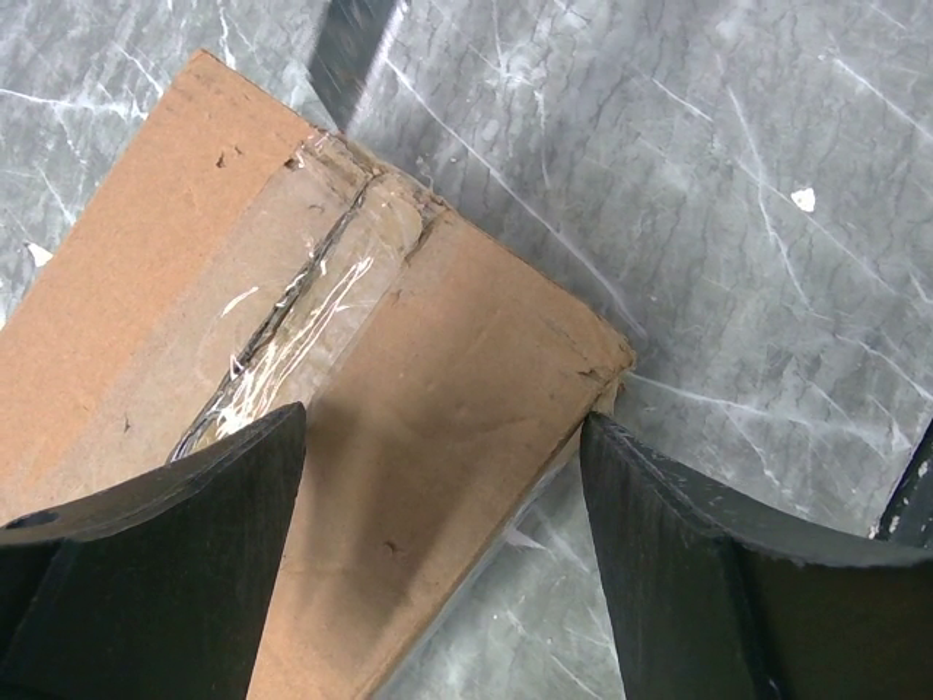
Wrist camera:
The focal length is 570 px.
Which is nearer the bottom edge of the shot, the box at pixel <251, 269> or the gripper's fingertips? the gripper's fingertips
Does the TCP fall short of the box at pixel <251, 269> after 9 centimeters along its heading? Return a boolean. false
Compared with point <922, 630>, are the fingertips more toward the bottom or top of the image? top
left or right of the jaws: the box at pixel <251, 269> left
